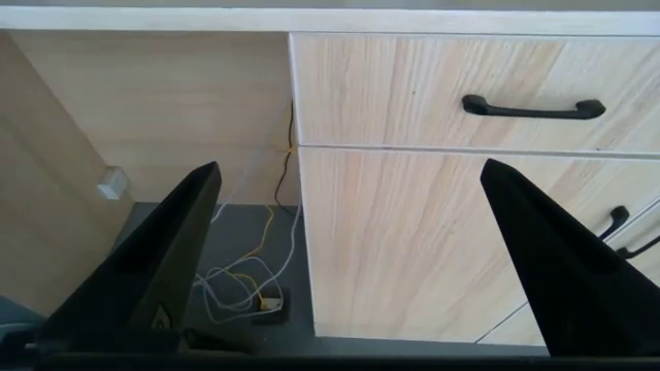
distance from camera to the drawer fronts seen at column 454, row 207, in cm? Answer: Estimated at 46.0 cm.
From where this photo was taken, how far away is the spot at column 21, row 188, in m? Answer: 0.881 m from the camera.
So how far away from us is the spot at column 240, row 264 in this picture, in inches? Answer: Roughly 48.1 in.
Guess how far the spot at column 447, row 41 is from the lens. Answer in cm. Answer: Roughly 27.6 cm from the viewpoint.
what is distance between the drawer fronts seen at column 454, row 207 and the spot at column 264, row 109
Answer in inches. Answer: It comes to 26.7 in.
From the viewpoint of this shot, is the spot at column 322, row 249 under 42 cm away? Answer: No.
